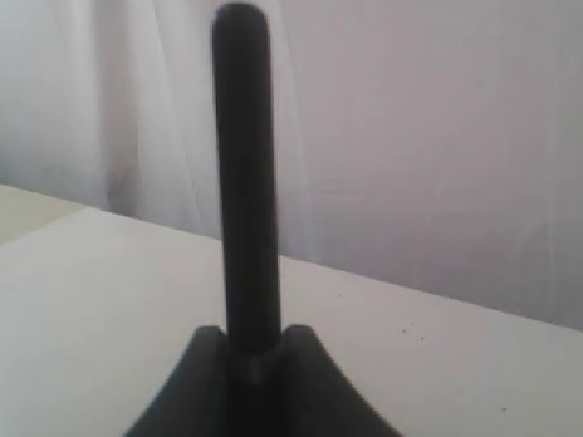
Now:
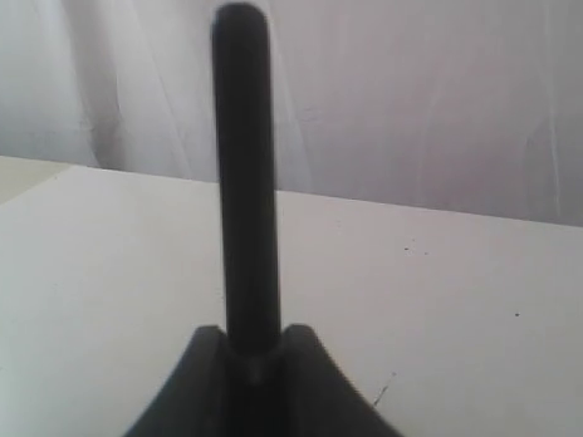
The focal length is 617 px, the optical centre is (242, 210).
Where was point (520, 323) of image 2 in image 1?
[507, 423]
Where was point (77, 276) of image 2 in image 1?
[84, 323]
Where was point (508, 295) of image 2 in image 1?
[497, 394]
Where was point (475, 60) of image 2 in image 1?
[483, 162]
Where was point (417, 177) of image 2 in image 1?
[419, 261]
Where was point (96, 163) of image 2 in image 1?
[110, 208]
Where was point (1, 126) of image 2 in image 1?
[20, 158]
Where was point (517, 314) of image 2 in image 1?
[504, 414]
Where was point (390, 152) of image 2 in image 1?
[395, 234]
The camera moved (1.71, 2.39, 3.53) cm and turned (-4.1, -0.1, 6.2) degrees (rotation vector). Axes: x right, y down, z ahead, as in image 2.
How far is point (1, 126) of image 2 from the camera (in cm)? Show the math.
In image 1: (20, 158)
Lens distortion: small
Without the rotation = (20, 158) rotated by (4.1, 0.1, -6.2) degrees = (13, 138)
Disparity in x = 13 − 1 = 12 px
Pixels from centre = 13 − 242 = -229 px
Depth = (focal length × move right − pixels from centre × move ahead) / disparity = (617 × 1.71 − (-229) × 3.53) / 12 = (1055.07 − (-808.37)) / 12 = 1863.44 / 12 = 155.3 cm
